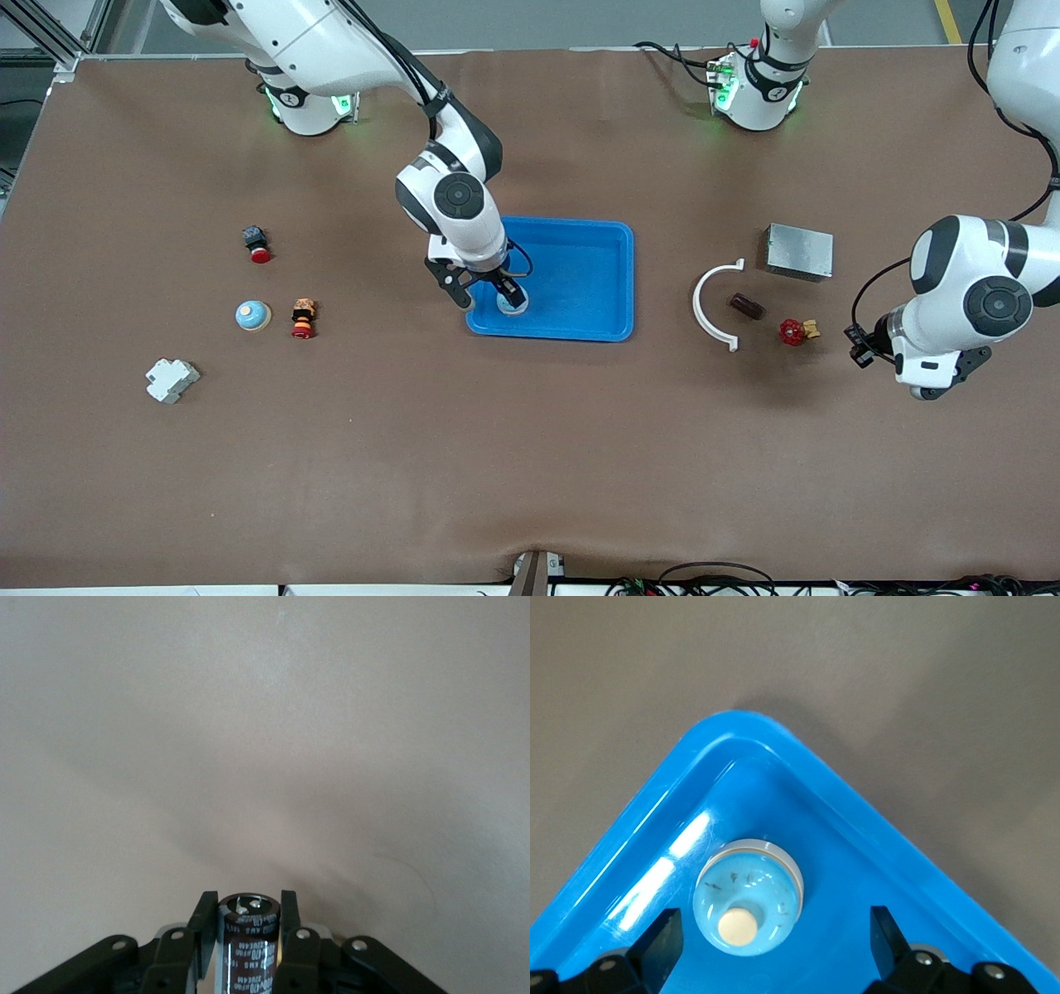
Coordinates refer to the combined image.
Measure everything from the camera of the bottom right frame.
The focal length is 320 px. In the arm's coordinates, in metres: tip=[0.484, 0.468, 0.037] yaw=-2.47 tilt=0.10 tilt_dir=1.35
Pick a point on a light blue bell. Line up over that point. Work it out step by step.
Light blue bell: at (748, 904)
Where the gripper would land: (775, 912)
Gap right in the image ~ -0.014 m
Gap up in the image ~ 0.005 m
Image right, in the arm's axes = (cos(yaw), sin(yaw)) = (cos(-2.47), sin(-2.47)) = (-0.783, -0.622)
Image up, in the arm's axes = (-sin(yaw), cos(yaw)) = (0.622, -0.783)
Move = gap right * image right + gap up * image up = -0.014 * (-0.783, -0.622) + 0.005 * (0.622, -0.783) = (0.014, 0.005) m
Target = tip + move = (0.484, 0.468) + (0.014, 0.005) = (0.498, 0.473) m
Distance to move = sqrt(0.014**2 + 0.005**2) = 0.015 m
Already lined up (within 0.02 m)? 0.015 < 0.02, so yes
